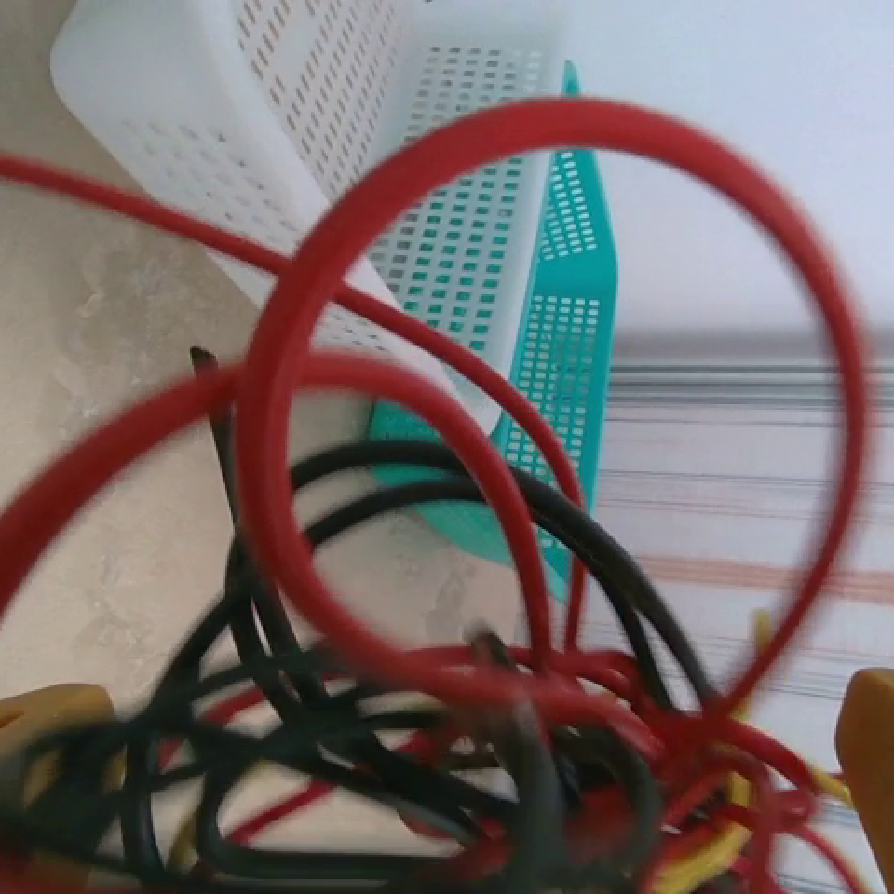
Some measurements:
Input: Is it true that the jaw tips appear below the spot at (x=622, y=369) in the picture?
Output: Yes.
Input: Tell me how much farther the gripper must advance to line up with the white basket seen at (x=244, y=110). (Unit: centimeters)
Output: 14.0 centimetres.
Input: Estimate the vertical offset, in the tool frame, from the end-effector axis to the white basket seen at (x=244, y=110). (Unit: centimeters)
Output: Up 6.7 centimetres.
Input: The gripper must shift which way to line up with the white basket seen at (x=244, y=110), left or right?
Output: Left.
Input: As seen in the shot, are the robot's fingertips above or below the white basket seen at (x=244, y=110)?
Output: Below.
